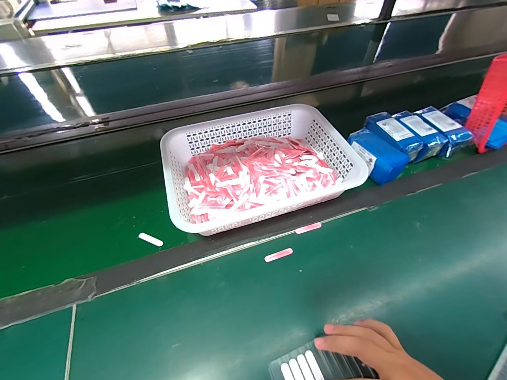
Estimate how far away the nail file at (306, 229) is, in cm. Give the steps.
Opposite edges: (295, 232), (321, 224)
True size ≈ 5.2 cm
Apparent size = √((321 − 295)² + (232 − 224)²) = 27 px
Focal length ≈ 230 px
Depth = focal length × true size / apparent size = 230 × 5.2 / 27 = 44.3 cm
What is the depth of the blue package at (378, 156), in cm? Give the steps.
Opposite edges: (347, 138), (400, 173)
True size ≈ 14.2 cm
Apparent size = √((400 − 347)² + (173 − 138)²) = 64 px
Depth = focal length × true size / apparent size = 230 × 14.2 / 64 = 51.0 cm
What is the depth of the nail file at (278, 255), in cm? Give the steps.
Opposite edges: (264, 260), (292, 250)
True size ≈ 5.3 cm
Apparent size = √((292 − 264)² + (260 − 250)²) = 30 px
Depth = focal length × true size / apparent size = 230 × 5.3 / 30 = 40.6 cm
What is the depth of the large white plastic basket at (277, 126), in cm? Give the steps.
Opposite edges: (168, 208), (363, 160)
True size ≈ 42.4 cm
Apparent size = √((363 − 168)² + (208 − 160)²) = 201 px
Depth = focal length × true size / apparent size = 230 × 42.4 / 201 = 48.5 cm
